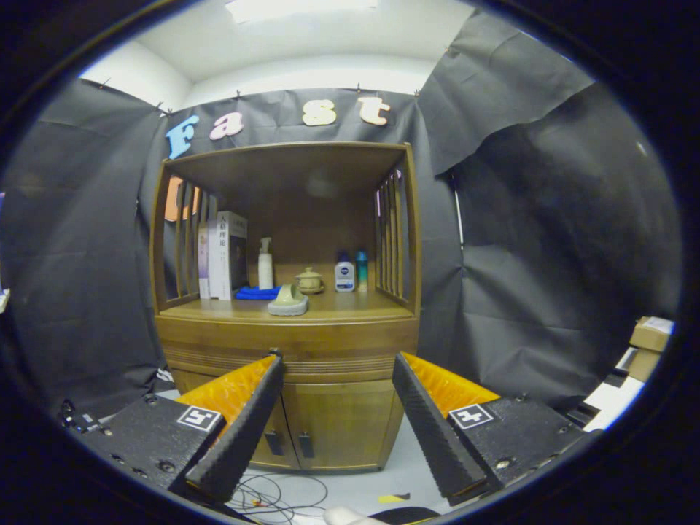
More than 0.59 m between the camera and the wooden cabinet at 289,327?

no

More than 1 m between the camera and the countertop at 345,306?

no

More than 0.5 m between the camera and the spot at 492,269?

yes

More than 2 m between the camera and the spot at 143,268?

no

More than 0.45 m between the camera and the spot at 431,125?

yes

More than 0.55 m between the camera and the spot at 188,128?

yes

